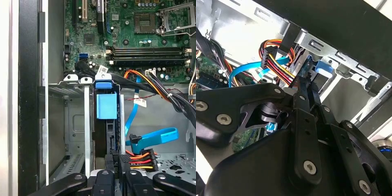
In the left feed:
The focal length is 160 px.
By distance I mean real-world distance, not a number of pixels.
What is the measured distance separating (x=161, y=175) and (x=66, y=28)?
304 millimetres

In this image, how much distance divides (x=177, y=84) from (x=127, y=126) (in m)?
0.144

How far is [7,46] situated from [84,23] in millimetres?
167

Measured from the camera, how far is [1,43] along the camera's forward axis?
34.8 centimetres

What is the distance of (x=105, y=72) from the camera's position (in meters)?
0.241

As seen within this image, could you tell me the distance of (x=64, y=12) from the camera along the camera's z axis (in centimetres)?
32.5

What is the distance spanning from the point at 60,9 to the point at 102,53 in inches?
4.22

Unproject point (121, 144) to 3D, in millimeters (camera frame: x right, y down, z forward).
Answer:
(26, 51, 177)

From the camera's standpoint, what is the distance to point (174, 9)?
302 millimetres

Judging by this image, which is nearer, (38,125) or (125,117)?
(38,125)

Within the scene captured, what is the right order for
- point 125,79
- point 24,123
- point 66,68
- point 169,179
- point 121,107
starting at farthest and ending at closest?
point 66,68, point 125,79, point 121,107, point 24,123, point 169,179

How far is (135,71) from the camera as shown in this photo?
10.72 inches

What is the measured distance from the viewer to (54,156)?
0.244 m

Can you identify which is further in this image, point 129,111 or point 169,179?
point 129,111

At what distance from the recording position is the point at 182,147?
315 mm

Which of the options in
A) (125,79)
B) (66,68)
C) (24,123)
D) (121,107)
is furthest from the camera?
(66,68)

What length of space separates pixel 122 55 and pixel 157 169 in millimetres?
205

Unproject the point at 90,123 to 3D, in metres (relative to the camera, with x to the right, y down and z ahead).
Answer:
(-0.008, 0.028, 0.177)

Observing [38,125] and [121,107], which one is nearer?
[38,125]

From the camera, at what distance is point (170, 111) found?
0.321 meters

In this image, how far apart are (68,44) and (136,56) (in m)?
0.132

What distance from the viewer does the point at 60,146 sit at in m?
0.284

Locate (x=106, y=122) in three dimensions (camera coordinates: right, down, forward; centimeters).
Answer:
(1.0, 2.6, 17.4)
